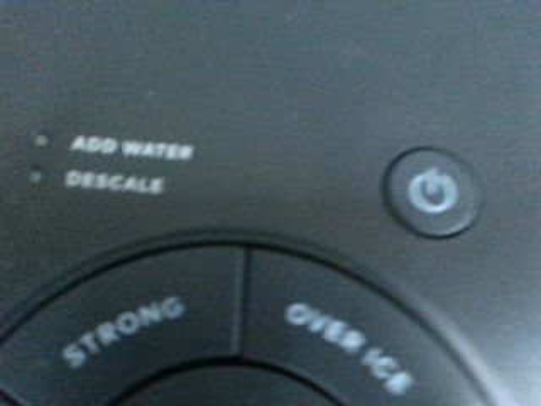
1. Looking at this photo, what's the depth of the point at (438, 105)? Give it in mm.
71
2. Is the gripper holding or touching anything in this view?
No gripper can be seen in the photo, and nothing is seen being held or touched.
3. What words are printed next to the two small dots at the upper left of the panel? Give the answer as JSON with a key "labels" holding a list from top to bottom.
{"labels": ["ADD WATER", "DESCALE"]}
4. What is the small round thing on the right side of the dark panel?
It is a power button.
